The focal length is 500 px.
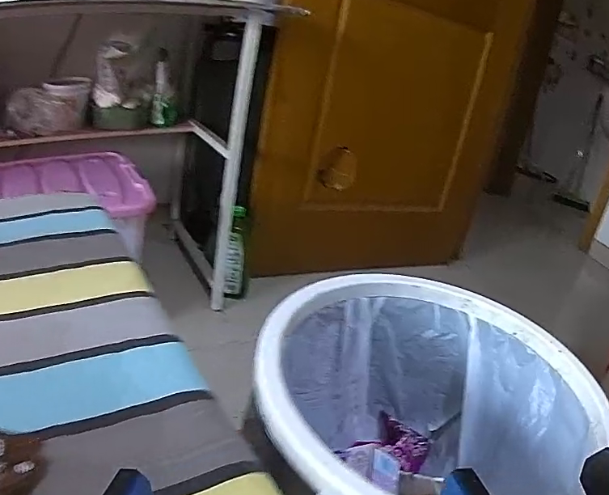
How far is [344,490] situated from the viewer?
0.197 metres

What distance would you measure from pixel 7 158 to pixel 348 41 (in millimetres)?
883

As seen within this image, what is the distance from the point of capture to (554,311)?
1.632 meters

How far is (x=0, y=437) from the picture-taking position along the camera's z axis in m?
0.172

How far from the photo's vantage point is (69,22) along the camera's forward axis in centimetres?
112.0

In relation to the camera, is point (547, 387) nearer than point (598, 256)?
Yes

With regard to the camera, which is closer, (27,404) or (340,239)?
(27,404)

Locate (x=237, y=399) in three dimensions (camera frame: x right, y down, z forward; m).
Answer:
(-0.134, 0.299, 0.947)

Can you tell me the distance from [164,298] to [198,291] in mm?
96

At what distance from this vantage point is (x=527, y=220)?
8.518 ft

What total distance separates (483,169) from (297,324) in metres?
1.463

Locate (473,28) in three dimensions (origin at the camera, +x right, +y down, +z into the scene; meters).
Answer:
(0.487, -0.664, 1.310)

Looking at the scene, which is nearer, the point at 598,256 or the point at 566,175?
the point at 598,256

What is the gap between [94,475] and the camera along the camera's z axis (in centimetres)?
18.4

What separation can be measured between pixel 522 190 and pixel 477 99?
1871 millimetres

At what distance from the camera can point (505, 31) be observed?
53.73 inches

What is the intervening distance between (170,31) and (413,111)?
2.312 feet

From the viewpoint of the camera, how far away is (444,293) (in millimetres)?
389

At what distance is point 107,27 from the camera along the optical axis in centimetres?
117.3

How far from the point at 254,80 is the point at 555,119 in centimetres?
264.6

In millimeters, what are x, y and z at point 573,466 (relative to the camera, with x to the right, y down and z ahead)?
(183, 138, 274)

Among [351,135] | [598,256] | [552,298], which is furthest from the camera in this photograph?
[598,256]

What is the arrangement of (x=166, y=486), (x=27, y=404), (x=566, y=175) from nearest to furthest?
(x=166, y=486) < (x=27, y=404) < (x=566, y=175)
